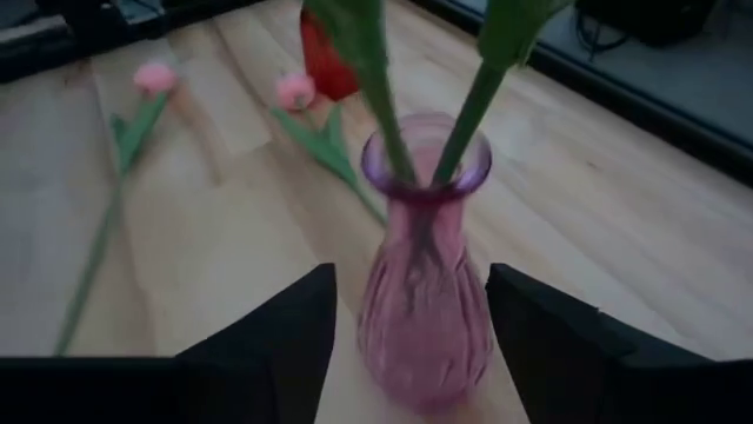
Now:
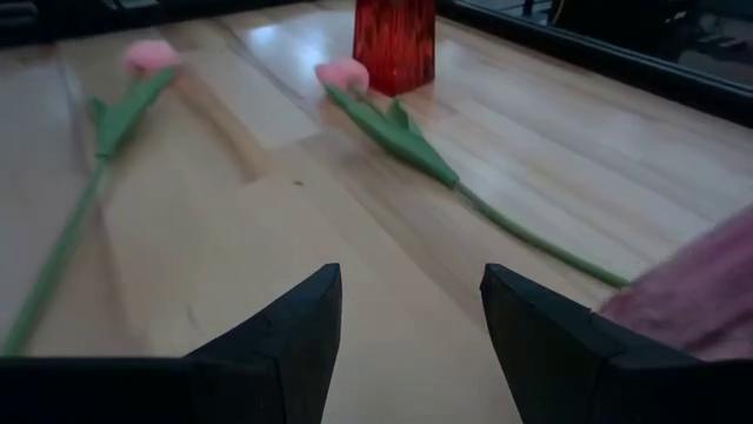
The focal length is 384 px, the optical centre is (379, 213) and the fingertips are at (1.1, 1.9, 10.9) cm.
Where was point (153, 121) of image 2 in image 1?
[155, 133]
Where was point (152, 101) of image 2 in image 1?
[155, 120]
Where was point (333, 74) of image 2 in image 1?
[282, 92]
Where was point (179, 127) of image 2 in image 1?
[173, 137]
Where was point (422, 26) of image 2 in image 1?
[356, 48]
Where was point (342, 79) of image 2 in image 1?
[290, 95]
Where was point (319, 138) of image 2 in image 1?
[270, 145]
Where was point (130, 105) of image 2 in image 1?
[139, 124]
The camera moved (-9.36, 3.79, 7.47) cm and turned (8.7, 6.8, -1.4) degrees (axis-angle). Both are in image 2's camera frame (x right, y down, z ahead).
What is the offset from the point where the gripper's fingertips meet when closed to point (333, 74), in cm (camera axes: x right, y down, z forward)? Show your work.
Same point in image 1: (282, 92)
Lens distortion: small
With the camera's turn undone = (282, 92) rotated by (-8.7, -6.8, 1.4) degrees = (239, 148)
Parallax in x = 239 − 333 = -94 px
Pixels from centre = 239 − 379 = -140 px
Depth = (focal length × move right − pixels from centre × move ahead) / parallax = (384 × (-9.36) − (-140) × 7.47) / (-94) = (-3594.24 − (-1045.8)) / (-94) = -2548.44 / (-94) = 27.1 cm
Right of the camera = (x − centre x) × depth / focal length = (333 − 379) × 27.1 / 384 = -3.2 cm
Down from the camera = (y − centre y) × depth / focal length = (74 − 213) × 27.1 / 384 = -9.8 cm
From the fingertips = (right, down, depth) − fingertips = (-3.2, -9.8, 27.1) − (1.1, 1.9, 10.9) = (-4.3, -11.7, 16.2) cm
If I closed now, would that point be between the fingertips? no
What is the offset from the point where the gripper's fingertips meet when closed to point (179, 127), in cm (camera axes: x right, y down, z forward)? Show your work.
Same point in image 1: (173, 137)
Lens distortion: small
With the camera's turn undone = (173, 137) rotated by (-8.7, -6.8, 1.4) degrees = (116, 187)
Parallax in x = 116 − 179 = -63 px
Pixels from centre = 116 − 379 = -263 px
Depth = (focal length × move right − pixels from centre × move ahead) / parallax = (384 × (-9.36) − (-263) × 7.47) / (-63) = (-3594.24 − (-1964.61)) / (-63) = -1629.63 / (-63) = 25.9 cm
Right of the camera ≈ -13.7 cm
Down from the camera ≈ -5.8 cm
From the fingertips = (right, down, depth) − fingertips = (-13.7, -5.8, 25.9) − (1.1, 1.9, 10.9) = (-14.8, -7.7, 15.0) cm
If I closed now, would that point be between the fingertips? no
